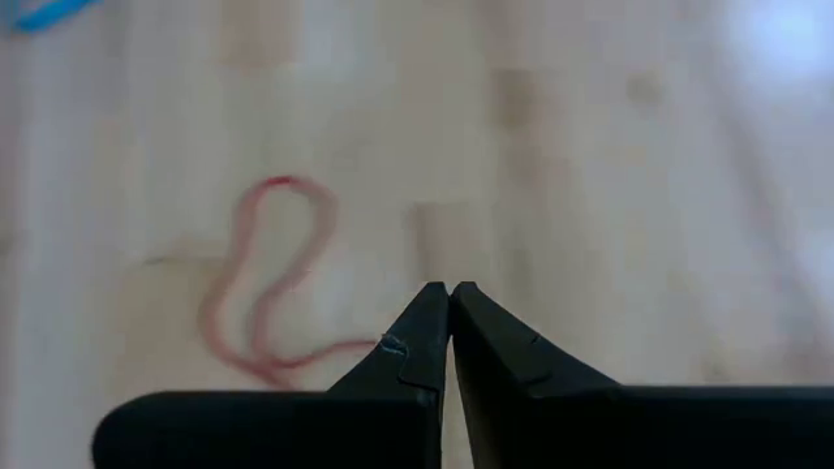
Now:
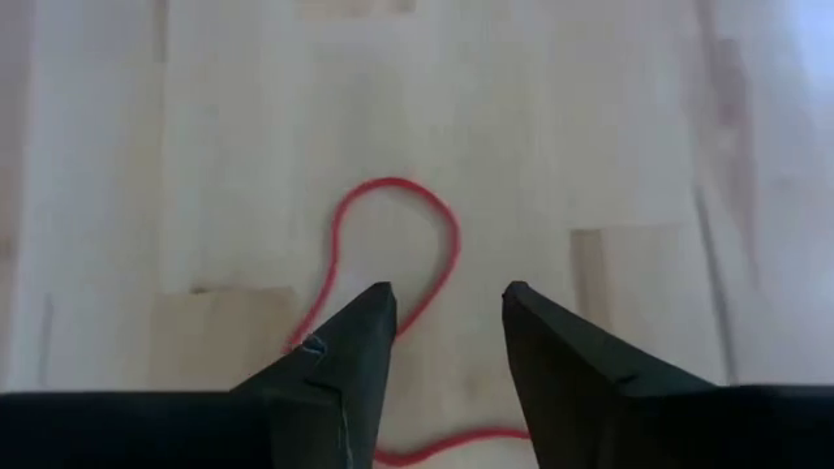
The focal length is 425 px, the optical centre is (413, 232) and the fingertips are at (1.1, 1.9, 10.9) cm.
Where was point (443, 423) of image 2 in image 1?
[326, 336]
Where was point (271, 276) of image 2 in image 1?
[202, 248]
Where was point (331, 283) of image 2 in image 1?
[246, 251]
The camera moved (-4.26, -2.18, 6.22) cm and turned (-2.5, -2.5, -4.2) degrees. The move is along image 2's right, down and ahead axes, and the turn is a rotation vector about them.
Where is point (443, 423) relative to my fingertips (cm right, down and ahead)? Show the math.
In image 1: (326, 336)
Lens distortion: small
With the camera's turn undone = (326, 336) rotated by (2.5, 2.5, 4.2) degrees = (339, 310)
Parallax in y = 310 - 423 = -113 px
Pixels from centre = 310 - 232 = 78 px
Depth = (focal length * move down - pixels from centre * move ahead) / parallax = (425 * (-2.18) - 78 * 6.22) / (-113) = (-926.5 - 485.16) / (-113) = -1411.66 / (-113) = 12.5 cm
Right of the camera = (x - centre x) * depth / focal length = (443 - 413) * 12.5 / 425 = 0.9 cm
Down from the camera = (y - centre y) * depth / focal length = (423 - 232) * 12.5 / 425 = 5.6 cm
Offset = (right, down, depth) - fingertips = (0.9, 5.6, 12.5) - (1.1, 1.9, 10.9) = (-0.2, 3.7, 1.6) cm
Would closing now pinch that exact spot? no
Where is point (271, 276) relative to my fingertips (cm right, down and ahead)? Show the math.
In image 1: (202, 248)
Lens distortion: small
With the camera's turn undone = (202, 248) rotated by (2.5, 2.5, 4.2) degrees = (225, 215)
Parallax in y = 215 - 276 = -61 px
Pixels from centre = 215 - 232 = -17 px
Depth = (focal length * move down - pixels from centre * move ahead) / parallax = (425 * (-2.18) - (-17) * 6.22) / (-61) = (-926.5 - (-105.74)) / (-61) = -820.76 / (-61) = 13.5 cm
Right of the camera = (x - centre x) * depth / focal length = (271 - 413) * 13.5 / 425 = -4.5 cm
Down from the camera = (y - centre y) * depth / focal length = (276 - 232) * 13.5 / 425 = 1.4 cm
Offset = (right, down, depth) - fingertips = (-4.5, 1.4, 13.5) - (1.1, 1.9, 10.9) = (-5.6, -0.5, 2.6) cm
Would closing now pinch that exact spot? no
